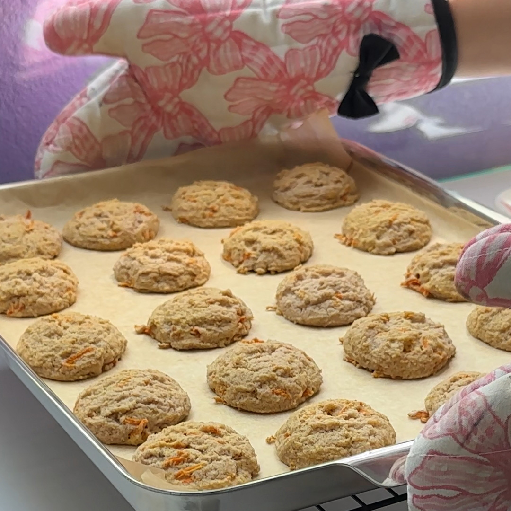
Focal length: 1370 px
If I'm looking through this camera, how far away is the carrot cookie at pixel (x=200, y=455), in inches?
About 27.1in.
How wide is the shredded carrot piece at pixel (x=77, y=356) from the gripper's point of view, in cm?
About 0.4cm.
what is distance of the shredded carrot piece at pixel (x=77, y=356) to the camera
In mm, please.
About 801mm.
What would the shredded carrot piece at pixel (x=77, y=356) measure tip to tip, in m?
About 0.021m.
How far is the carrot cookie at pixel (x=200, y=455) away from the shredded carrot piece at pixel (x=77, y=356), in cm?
About 14.2cm.
